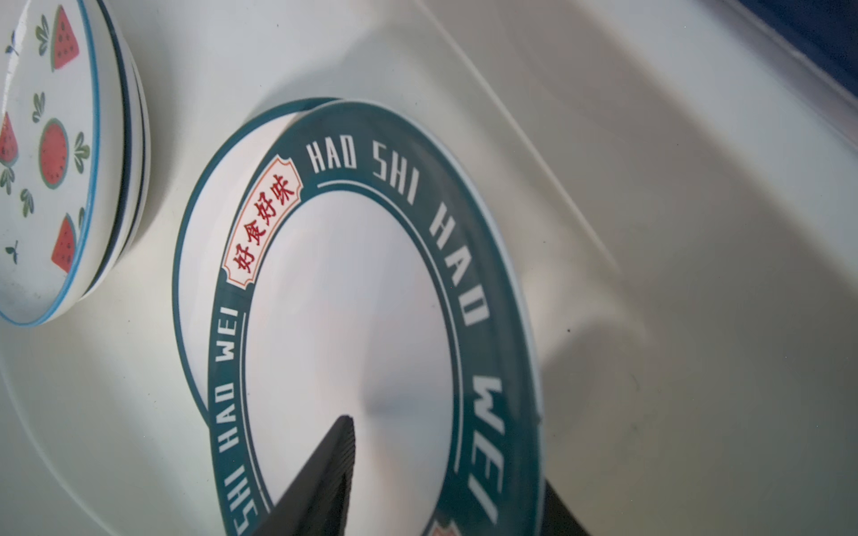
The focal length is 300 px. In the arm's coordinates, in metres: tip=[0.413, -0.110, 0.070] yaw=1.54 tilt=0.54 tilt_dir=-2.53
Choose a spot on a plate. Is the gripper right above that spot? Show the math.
Plate: at (210, 213)
Going straight down, the gripper lands at: (426, 413)
Offset right in the picture ≈ -0.131 m
Offset up in the picture ≈ 0.071 m
Picture right, in the arm's axes = (cos(yaw), sin(yaw)) = (cos(1.54), sin(1.54)) = (0.031, 1.000)
Picture up, in the arm's axes = (-sin(yaw), cos(yaw)) = (-1.000, 0.031)
Move = offset right × picture right + offset up × picture up = -0.131 × (0.031, 1.000) + 0.071 × (-1.000, 0.031) = (-0.075, -0.129) m
Goal = tip + move = (0.413, -0.110) + (-0.075, -0.129) = (0.338, -0.239) m
Length of the move = √((-0.075)² + (-0.129)²) = 0.149 m
Lined up (within 0.02 m)? 0.149 ≥ 0.02, so no
